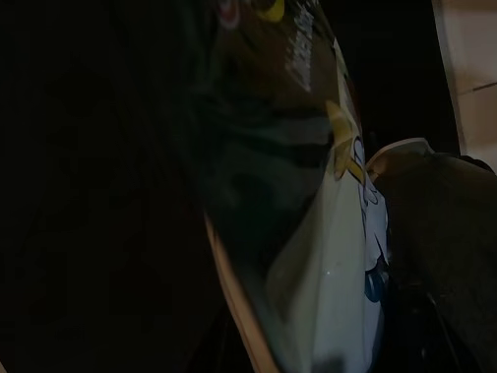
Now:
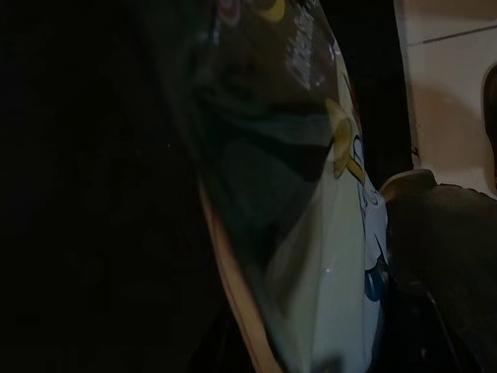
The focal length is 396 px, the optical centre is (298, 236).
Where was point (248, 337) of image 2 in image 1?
on the gripper
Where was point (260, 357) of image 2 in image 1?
on the gripper
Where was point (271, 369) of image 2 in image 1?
on the gripper
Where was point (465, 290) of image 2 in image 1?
on the gripper
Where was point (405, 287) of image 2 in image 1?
on the gripper
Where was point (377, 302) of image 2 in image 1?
on the gripper
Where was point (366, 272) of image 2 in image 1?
on the gripper
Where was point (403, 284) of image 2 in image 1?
on the gripper
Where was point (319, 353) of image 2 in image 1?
on the gripper
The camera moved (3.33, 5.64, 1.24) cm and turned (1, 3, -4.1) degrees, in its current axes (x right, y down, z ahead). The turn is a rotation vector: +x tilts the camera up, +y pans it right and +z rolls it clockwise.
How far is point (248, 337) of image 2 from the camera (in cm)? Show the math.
Match in image 1: it moves with the camera, so can't triangulate
Depth ≈ 6.4 cm
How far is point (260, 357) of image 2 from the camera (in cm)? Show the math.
Match in image 1: it moves with the camera, so can't triangulate
Depth ≈ 6.5 cm
